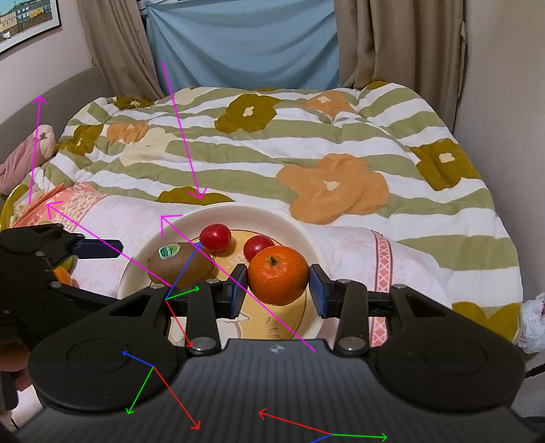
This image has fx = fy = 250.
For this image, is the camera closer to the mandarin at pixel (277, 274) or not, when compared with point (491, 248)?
Yes
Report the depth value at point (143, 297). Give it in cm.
8
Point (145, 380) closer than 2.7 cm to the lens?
No
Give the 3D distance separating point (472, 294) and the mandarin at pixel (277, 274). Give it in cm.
44
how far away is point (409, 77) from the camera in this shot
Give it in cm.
92
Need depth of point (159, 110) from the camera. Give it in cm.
115
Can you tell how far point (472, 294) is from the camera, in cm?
34
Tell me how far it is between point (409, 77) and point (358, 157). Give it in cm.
65
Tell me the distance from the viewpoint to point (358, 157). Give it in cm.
66
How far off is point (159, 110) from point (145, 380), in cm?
137
